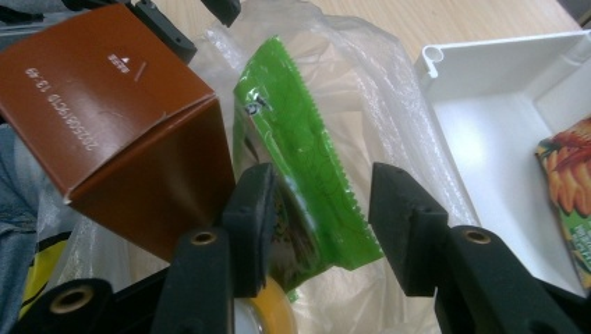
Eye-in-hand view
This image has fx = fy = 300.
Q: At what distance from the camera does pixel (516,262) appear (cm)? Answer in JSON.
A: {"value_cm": 5.9}
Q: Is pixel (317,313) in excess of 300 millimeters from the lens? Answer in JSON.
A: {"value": false}
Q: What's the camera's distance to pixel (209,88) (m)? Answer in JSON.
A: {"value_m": 0.089}
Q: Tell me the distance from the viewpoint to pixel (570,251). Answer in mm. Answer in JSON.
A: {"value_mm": 265}
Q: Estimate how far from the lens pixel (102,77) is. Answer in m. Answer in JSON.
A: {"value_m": 0.086}
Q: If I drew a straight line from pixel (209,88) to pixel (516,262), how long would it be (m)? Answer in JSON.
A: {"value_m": 0.086}
